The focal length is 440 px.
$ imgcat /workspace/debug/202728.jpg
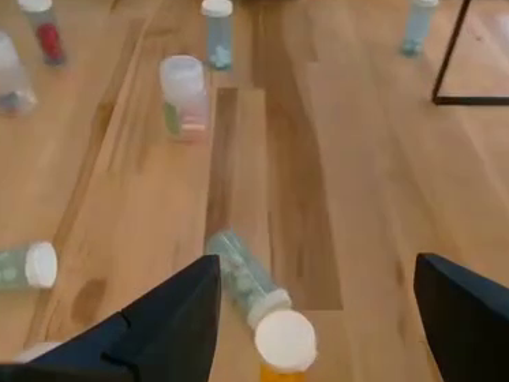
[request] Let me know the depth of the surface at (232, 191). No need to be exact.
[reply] ~0.33 m
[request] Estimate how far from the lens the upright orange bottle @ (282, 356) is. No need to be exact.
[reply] ~0.18 m
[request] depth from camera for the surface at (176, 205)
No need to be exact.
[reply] ~0.32 m
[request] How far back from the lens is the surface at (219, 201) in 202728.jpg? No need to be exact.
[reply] ~0.32 m
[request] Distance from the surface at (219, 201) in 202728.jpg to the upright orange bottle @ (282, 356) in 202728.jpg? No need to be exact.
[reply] ~0.16 m
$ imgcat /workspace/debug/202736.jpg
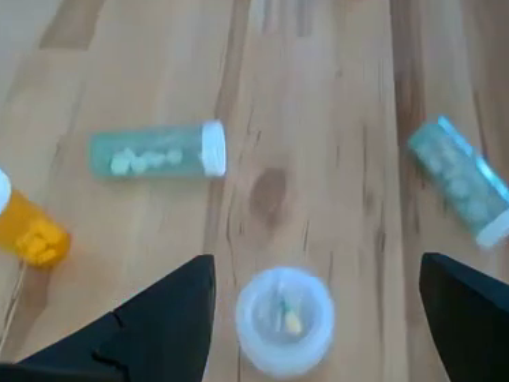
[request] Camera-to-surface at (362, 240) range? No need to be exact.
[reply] ~0.21 m
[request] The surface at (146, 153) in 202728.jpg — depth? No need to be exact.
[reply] ~0.36 m
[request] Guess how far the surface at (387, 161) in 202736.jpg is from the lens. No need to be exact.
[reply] ~0.22 m
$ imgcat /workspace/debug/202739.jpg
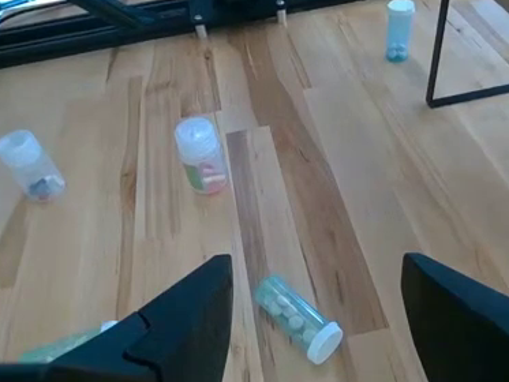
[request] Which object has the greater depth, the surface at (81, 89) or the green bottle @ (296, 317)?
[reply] the surface at (81, 89)
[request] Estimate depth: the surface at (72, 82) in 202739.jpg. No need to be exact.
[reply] ~0.54 m
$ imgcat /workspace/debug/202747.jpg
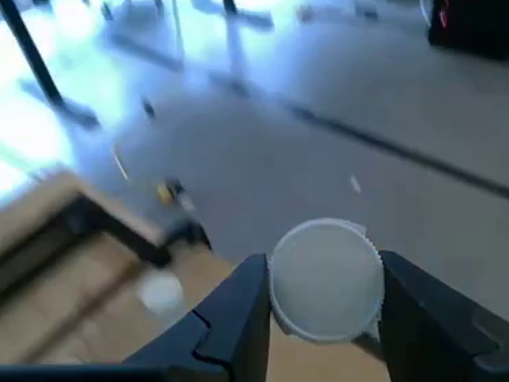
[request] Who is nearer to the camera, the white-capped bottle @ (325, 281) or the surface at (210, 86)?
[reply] the white-capped bottle @ (325, 281)
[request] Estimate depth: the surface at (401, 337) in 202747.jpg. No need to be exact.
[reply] ~0.08 m
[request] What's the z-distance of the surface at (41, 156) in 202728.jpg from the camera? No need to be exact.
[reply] ~0.35 m
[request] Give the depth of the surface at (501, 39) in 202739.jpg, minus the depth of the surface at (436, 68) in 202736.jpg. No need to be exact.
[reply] 0.24 m
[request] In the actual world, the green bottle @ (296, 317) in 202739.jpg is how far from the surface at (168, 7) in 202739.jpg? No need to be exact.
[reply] ~0.48 m
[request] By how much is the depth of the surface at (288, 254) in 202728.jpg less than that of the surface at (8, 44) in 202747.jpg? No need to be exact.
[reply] 2.72 m
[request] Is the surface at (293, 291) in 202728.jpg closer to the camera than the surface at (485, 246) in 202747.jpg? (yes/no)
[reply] yes
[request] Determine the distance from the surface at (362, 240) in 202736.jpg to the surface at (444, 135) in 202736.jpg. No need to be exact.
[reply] ~0.06 m
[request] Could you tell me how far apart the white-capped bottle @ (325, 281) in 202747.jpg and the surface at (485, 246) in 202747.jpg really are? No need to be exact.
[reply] ~1.59 m
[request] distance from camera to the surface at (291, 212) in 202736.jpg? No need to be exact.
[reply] ~0.22 m
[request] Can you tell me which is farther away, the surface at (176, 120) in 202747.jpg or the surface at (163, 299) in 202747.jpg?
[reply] the surface at (176, 120) in 202747.jpg
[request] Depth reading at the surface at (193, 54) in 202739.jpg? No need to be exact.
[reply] ~0.55 m
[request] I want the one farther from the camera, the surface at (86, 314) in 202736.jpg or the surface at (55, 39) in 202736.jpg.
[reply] the surface at (55, 39) in 202736.jpg
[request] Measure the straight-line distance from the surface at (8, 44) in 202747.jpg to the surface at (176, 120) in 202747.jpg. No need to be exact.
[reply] ~1.58 m
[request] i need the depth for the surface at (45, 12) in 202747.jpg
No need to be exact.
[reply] ~3.27 m
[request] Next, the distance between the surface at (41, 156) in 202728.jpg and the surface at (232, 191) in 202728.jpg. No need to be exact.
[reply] ~0.15 m
